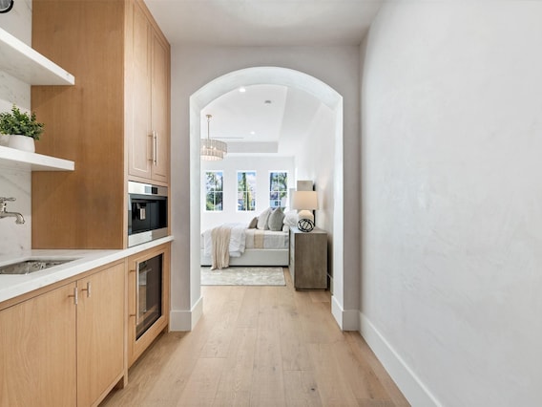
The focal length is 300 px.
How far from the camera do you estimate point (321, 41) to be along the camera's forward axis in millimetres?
2705

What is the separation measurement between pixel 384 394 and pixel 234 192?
7.92 m

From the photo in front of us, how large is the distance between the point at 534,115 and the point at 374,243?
155 centimetres

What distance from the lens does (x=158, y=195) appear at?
2485 millimetres

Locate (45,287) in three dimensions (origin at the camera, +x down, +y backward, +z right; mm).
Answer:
(342, -1211, -924)

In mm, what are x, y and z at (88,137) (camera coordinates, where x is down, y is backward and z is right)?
(-418, -1875, -1156)

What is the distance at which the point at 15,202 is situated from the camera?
67.6 inches

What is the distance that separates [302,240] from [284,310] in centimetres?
110

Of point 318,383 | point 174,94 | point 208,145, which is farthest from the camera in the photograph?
point 208,145

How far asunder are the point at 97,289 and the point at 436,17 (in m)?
2.21

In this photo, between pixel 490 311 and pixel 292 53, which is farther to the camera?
pixel 292 53

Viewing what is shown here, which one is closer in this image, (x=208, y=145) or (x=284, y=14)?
(x=284, y=14)

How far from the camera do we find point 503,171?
1.05 meters

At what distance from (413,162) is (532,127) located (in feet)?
2.62

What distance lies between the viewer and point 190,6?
222 cm

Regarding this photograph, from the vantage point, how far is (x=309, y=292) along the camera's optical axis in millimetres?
3944

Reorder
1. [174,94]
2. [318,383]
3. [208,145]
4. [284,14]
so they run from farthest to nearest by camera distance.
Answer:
[208,145] > [174,94] > [284,14] > [318,383]

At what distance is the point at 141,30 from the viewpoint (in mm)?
2167

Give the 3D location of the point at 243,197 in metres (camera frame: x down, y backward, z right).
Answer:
(-0.19, -9.40, -0.86)

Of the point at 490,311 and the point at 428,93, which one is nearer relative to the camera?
the point at 490,311

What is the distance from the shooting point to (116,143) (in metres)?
1.88

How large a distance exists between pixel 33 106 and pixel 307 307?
3.01 m

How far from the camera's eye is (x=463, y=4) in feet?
4.13
